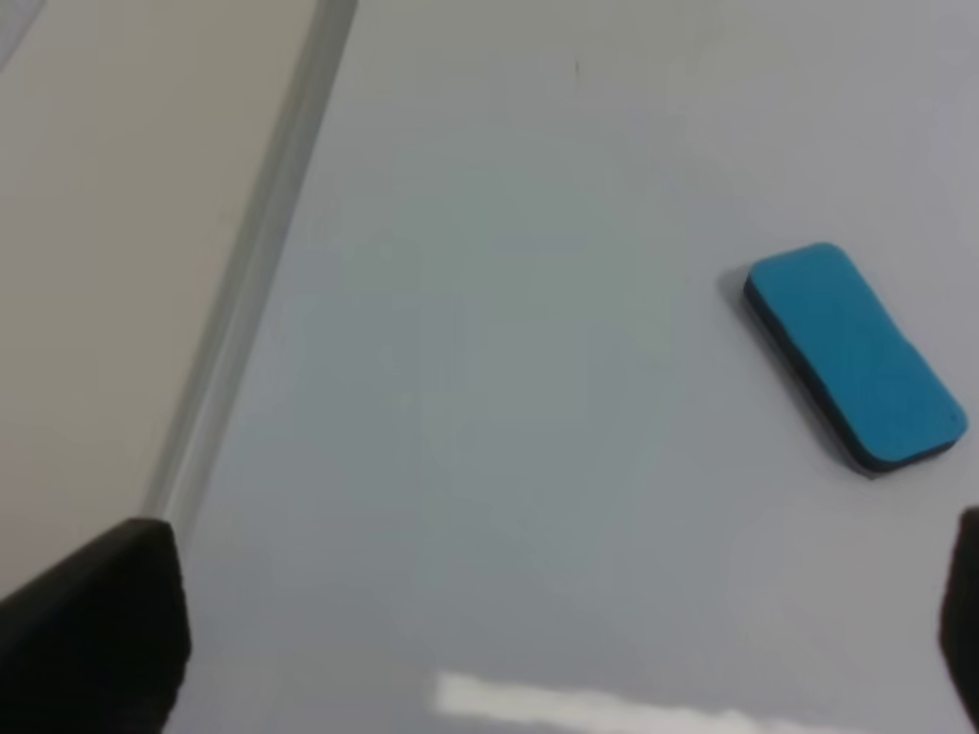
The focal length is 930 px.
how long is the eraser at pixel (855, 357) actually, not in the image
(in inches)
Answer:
I'd guess 3.3 in.
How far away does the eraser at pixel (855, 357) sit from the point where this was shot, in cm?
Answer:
Roughly 30.8 cm from the viewpoint.
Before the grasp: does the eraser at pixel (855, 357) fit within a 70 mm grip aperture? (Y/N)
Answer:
Y.
